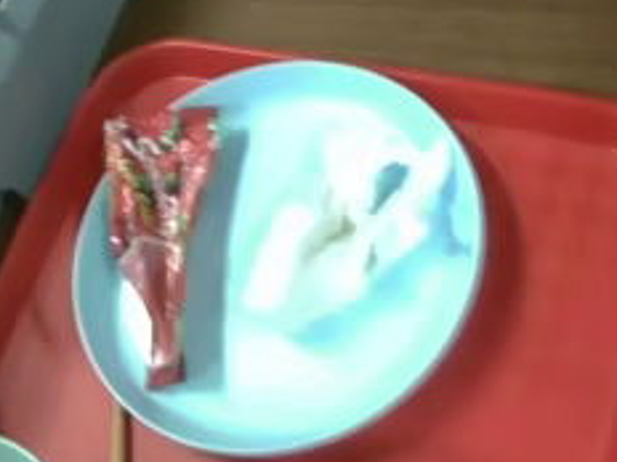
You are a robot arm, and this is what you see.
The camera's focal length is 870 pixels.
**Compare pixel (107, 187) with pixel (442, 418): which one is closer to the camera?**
The nearer one is pixel (442, 418).

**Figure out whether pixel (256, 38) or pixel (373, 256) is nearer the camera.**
Pixel (373, 256), by the look of it.

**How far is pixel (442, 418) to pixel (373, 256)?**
Just about 7.5 centimetres.

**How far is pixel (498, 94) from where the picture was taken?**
About 38.3 centimetres.

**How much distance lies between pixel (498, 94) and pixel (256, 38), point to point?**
13.7 centimetres or so.

